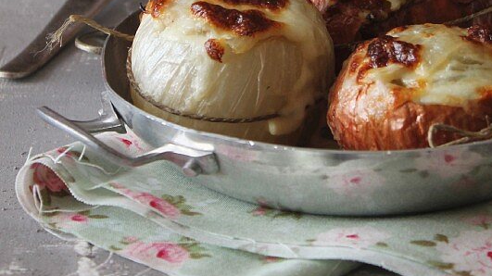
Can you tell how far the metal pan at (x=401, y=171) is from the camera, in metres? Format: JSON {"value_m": 0.666}
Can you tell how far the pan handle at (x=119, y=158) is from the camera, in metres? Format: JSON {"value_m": 0.692}
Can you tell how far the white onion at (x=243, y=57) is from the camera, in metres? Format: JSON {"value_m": 0.703}
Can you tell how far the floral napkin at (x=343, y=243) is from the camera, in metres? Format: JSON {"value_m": 0.673}
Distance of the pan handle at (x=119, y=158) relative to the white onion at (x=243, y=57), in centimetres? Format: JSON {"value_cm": 6.2}
